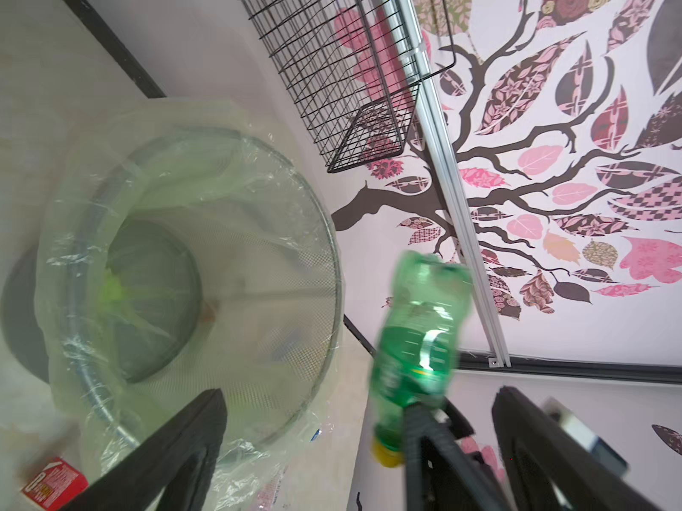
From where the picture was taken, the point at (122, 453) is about 17.0 cm away.
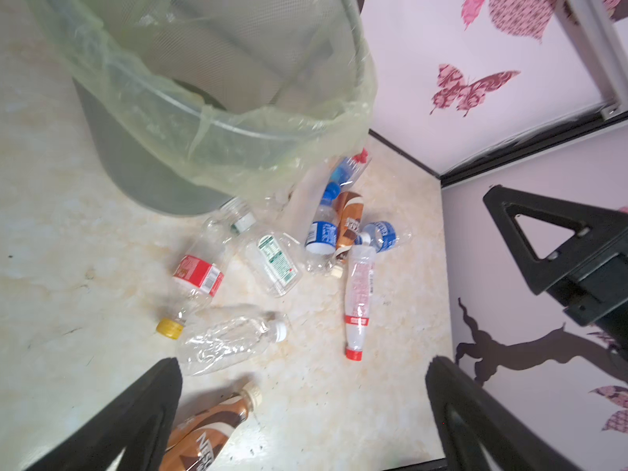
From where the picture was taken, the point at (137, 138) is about 14.7 cm away.
